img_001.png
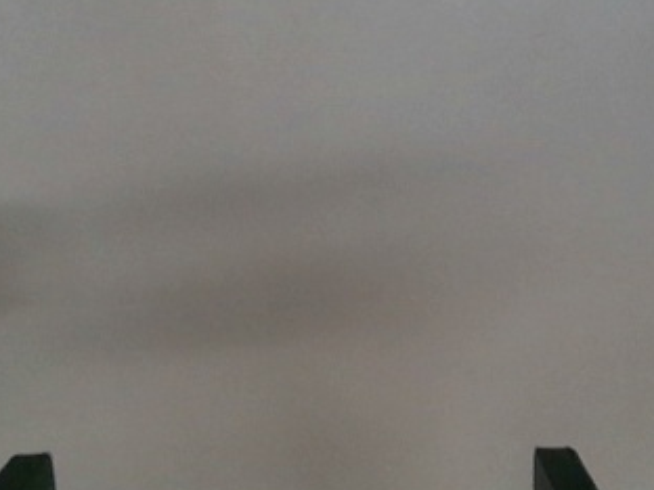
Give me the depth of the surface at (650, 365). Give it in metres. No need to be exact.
Around 0.66 metres
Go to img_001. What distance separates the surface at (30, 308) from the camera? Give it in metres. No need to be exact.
Around 0.71 metres
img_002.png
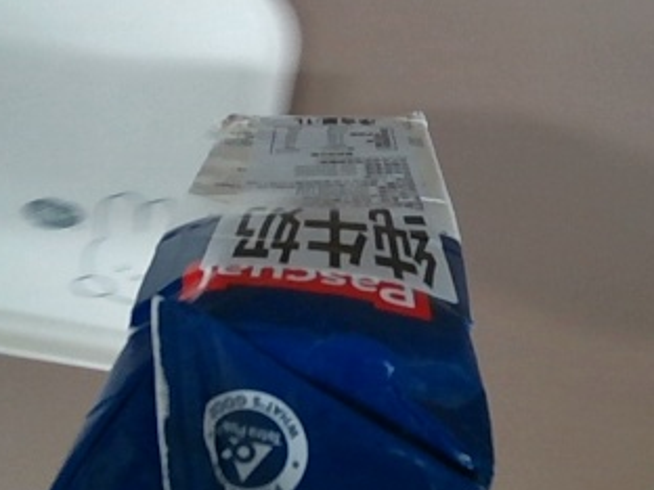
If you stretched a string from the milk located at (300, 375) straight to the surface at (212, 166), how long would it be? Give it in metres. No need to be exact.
Around 0.11 metres
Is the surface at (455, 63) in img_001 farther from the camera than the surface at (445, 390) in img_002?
Yes
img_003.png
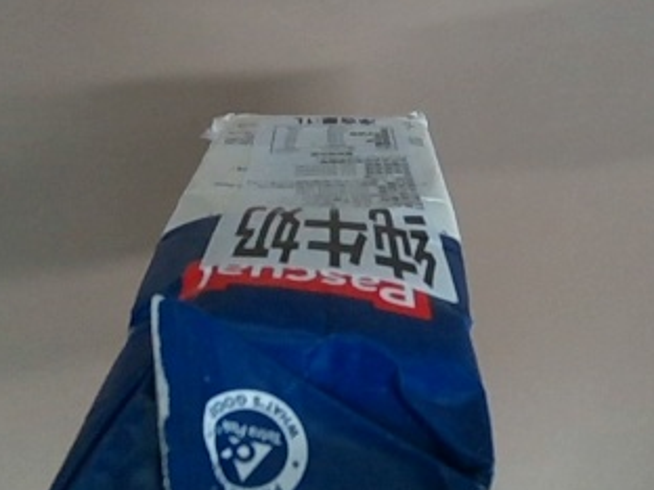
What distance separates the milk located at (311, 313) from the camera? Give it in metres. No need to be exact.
Around 0.14 metres
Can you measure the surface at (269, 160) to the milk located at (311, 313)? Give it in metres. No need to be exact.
Around 0.09 metres
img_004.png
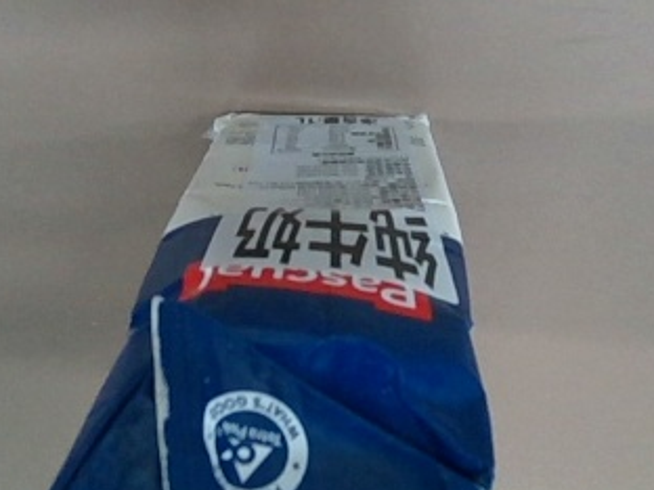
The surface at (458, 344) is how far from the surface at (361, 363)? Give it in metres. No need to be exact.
Around 0.02 metres
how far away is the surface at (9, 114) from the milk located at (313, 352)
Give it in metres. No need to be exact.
Around 0.20 metres
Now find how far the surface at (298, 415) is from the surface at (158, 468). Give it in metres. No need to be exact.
Around 0.02 metres
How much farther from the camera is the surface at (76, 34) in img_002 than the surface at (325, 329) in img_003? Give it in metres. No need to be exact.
0.23 metres
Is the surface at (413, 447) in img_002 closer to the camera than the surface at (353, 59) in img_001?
Yes
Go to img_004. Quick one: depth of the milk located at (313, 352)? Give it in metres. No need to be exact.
Around 0.13 metres
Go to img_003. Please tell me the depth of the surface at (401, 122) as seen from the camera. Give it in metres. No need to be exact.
Around 0.27 metres
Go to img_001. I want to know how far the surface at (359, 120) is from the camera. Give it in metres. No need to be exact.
Around 0.63 metres
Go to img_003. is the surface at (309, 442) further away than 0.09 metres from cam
Yes
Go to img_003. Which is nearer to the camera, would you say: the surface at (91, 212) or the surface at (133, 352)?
The surface at (133, 352)
